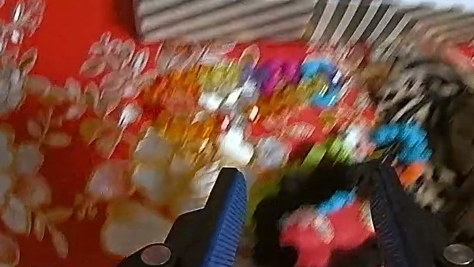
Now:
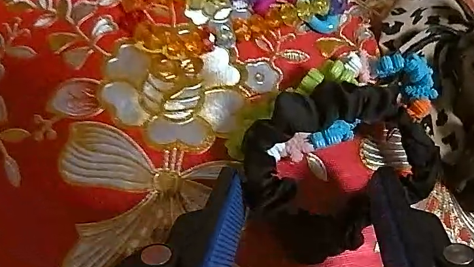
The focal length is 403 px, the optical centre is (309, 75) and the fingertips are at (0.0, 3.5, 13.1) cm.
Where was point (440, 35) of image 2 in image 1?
[432, 98]
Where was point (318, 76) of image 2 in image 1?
[319, 153]
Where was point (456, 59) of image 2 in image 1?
[446, 121]
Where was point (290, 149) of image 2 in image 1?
[297, 217]
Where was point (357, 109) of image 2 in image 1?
[352, 184]
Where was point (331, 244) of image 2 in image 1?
out of view
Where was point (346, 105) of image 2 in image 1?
[344, 180]
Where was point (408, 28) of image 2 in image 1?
[402, 95]
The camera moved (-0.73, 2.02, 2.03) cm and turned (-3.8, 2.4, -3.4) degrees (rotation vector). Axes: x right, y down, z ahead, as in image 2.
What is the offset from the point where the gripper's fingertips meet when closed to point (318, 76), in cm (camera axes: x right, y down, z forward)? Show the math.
In image 1: (319, 153)
Lens distortion: small
With the camera's turn undone = (319, 153) rotated by (3.8, -2.4, 3.4) degrees = (298, 126)
Parallax in y = 126 - 76 = 50 px
Pixels from centre = 126 - 75 = 51 px
Depth = (focal length · move down - pixels from centre · move ahead) / parallax = (403 · 2.02 - 51 · 2.03) / 50 = (814.06 - 103.53) / 50 = 710.53 / 50 = 14.2 cm
Right of the camera = (x - centre x) · depth / focal length = (318 - 309) · 14.2 / 403 = 0.3 cm
Down from the camera = (y - centre y) · depth / focal length = (76 - 75) · 14.2 / 403 = 0.0 cm
Offset = (right, down, depth) - fingertips = (0.3, 0.0, 14.2) - (0.0, 3.5, 13.1) = (0.3, -3.5, 1.1) cm
Between the fingers? no
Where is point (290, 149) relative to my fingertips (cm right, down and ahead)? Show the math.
In image 1: (297, 217)
Lens distortion: too large to triangulate
Depth ≈ 14.1 cm
Right of the camera = (x - centre x) · depth / focal length = (290 - 309) · 14.1 / 403 = -0.7 cm
Down from the camera = (y - centre y) · depth / focal length = (149 - 75) · 14.1 / 403 = 2.6 cm
Offset = (right, down, depth) - fingertips = (-0.7, 2.6, 14.1) - (0.0, 3.5, 13.1) = (-0.7, -0.9, 1.0) cm
Between the fingers? maybe
